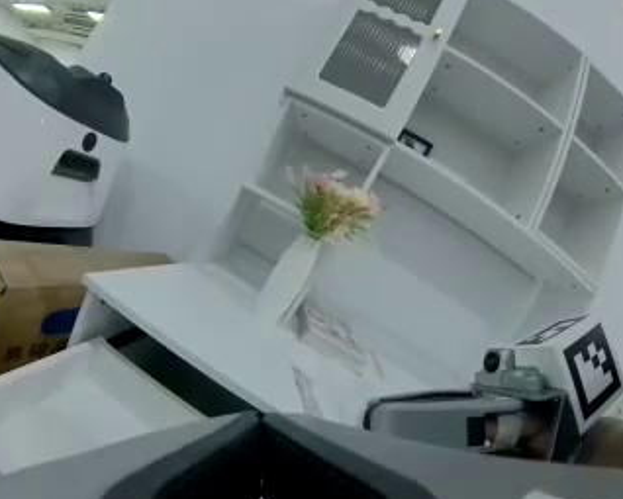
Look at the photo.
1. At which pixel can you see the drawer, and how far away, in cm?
(57, 402), 32.2 centimetres
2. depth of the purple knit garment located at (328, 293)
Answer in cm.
not in view
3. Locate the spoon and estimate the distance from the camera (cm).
no spoon in view
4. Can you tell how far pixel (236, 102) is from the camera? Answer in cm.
99.7 centimetres
